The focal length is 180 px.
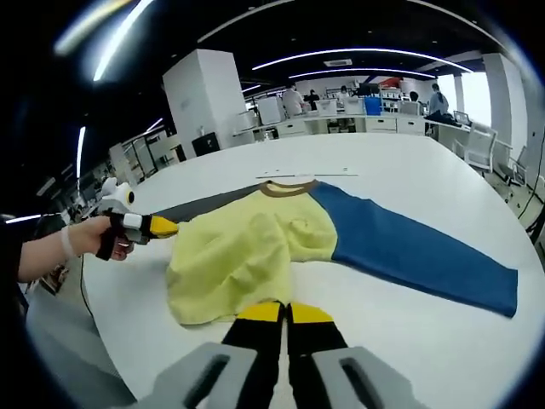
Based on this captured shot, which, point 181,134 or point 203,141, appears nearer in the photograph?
point 203,141

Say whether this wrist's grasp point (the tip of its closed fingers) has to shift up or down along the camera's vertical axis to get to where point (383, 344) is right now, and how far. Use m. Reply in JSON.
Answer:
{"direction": "down", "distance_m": 0.062}

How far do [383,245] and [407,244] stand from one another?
0.037 meters

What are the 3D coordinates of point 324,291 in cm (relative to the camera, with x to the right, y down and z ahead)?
(4.8, 8.3, 18.4)

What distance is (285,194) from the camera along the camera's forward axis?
1.264 ft

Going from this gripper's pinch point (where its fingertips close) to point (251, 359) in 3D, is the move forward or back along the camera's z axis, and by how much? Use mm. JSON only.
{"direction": "back", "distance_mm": 78}

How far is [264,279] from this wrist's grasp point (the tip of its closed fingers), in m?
0.034

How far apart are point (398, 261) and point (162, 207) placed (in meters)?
0.686

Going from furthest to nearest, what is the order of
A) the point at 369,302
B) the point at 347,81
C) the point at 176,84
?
the point at 347,81 → the point at 176,84 → the point at 369,302

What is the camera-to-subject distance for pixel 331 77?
4.776m

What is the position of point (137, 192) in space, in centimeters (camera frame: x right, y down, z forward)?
(-107.5, -19.2, 101.0)

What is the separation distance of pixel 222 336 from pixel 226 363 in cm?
13.7

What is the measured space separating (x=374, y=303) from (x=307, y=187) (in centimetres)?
28.3

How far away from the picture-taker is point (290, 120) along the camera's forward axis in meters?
2.164

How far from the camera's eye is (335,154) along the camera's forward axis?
1.881 feet

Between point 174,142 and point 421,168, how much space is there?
409.5 centimetres

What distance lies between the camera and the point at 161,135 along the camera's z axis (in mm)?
4455

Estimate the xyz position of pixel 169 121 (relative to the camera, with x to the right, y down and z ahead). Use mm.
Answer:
(-2234, -1926, 2688)

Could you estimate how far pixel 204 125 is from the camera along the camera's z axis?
2.458 metres

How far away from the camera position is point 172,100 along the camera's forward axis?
2.284 metres

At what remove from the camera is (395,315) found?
13.5 cm

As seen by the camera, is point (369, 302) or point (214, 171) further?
point (214, 171)

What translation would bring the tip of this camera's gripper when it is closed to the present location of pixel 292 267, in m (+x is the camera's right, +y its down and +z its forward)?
(0.003, 0.008, 0.097)

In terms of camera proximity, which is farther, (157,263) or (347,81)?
(347,81)

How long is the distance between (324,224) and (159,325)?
0.287m

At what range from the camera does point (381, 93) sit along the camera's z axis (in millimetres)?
3929

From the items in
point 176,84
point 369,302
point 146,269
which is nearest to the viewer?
point 369,302
